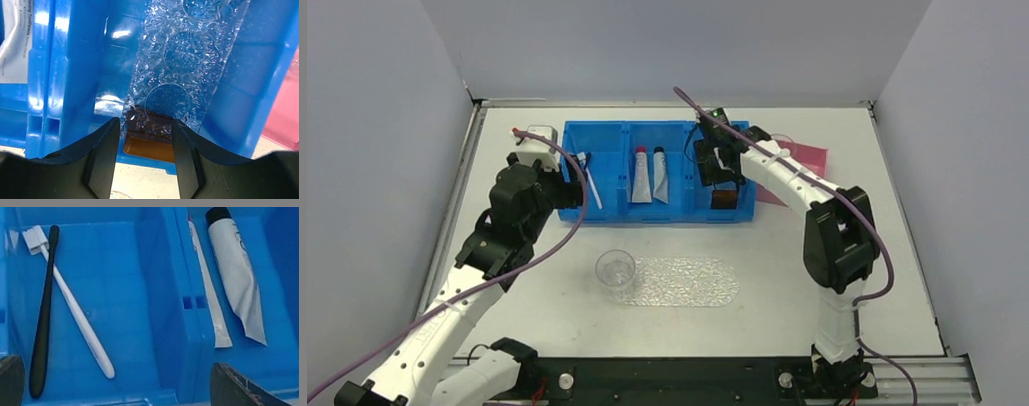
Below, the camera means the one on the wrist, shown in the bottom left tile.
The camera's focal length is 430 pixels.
Width-wise, the black-capped tube at pixel (236, 270) comes in at 0.031 m.
Relative to the camera, the white toothbrush at pixel (75, 309) sits at a depth of 0.416 m.
The image puts the black-capped tube at pixel (236, 270) at a depth of 0.437 m.
